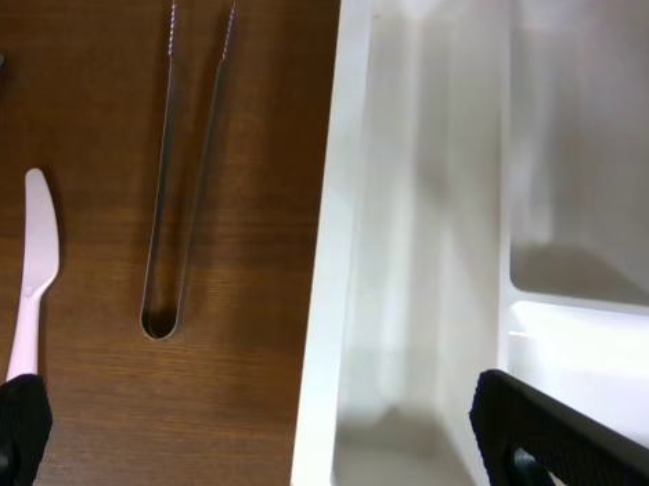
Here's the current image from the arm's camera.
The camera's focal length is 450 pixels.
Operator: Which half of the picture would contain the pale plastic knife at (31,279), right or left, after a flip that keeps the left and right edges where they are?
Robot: Left.
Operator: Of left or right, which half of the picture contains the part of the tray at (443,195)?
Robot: Right.
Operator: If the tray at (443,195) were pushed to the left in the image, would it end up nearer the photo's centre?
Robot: Yes.
